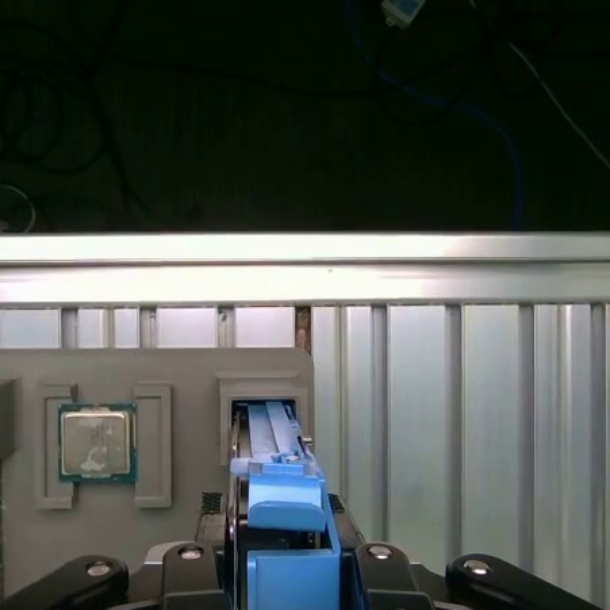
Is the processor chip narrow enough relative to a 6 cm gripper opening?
yes
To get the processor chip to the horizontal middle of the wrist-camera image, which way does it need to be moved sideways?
right
